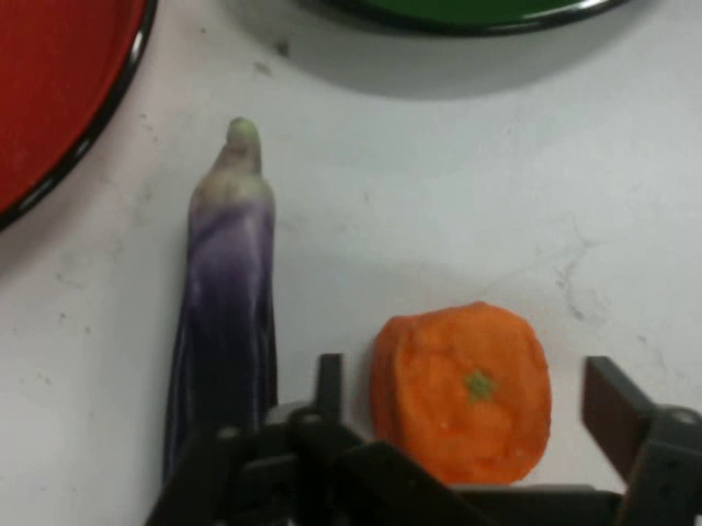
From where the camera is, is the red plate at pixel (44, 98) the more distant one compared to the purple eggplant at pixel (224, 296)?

yes

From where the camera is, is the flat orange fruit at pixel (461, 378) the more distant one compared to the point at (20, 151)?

no

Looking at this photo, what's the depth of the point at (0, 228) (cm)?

22.1cm

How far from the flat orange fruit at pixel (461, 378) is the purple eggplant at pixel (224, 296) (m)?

0.079m

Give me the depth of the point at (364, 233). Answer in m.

0.247m

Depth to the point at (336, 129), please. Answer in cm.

25.5cm

